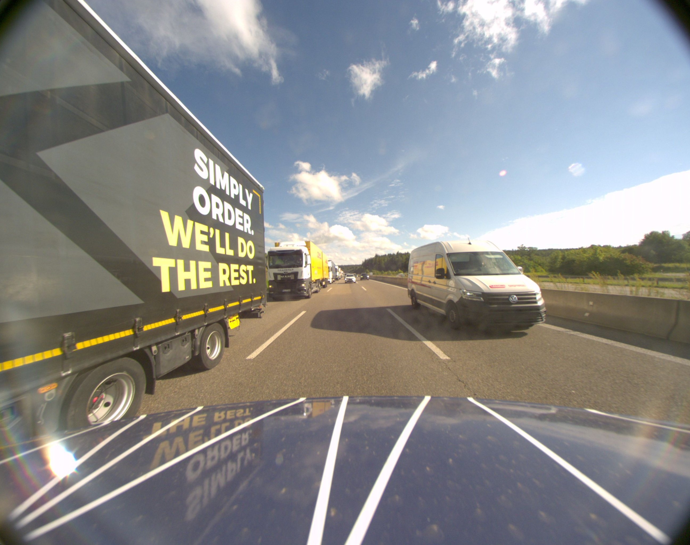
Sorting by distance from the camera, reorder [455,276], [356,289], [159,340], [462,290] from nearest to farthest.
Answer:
[159,340] < [462,290] < [455,276] < [356,289]

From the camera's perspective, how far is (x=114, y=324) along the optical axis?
2.33 metres

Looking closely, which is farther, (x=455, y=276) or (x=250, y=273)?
(x=455, y=276)

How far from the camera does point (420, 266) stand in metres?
9.26

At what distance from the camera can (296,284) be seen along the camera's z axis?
15169 mm

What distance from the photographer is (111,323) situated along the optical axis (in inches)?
89.5

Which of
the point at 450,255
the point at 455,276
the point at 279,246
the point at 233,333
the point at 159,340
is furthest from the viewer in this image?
the point at 279,246

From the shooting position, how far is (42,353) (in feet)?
5.71

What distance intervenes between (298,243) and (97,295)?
15.0 m

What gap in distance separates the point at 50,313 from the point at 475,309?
768 cm

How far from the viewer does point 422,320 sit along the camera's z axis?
8260mm

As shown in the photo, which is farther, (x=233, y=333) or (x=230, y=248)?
(x=233, y=333)

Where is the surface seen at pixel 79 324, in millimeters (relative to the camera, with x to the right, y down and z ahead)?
(-2203, 408, 2002)

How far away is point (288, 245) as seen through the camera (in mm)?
16458

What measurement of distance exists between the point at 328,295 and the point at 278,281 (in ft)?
16.9

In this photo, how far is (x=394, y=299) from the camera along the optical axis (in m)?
14.6

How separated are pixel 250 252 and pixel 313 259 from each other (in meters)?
12.4

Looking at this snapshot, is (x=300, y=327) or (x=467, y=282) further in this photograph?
(x=300, y=327)

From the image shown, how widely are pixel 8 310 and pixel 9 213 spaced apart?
0.64 meters

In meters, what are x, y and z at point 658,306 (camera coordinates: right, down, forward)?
(6.74, 0.68, 5.24)

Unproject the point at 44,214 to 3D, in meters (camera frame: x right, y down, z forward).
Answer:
(-2.23, -0.45, 1.79)

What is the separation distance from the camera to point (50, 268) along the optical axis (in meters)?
1.82

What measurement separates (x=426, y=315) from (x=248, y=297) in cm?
655
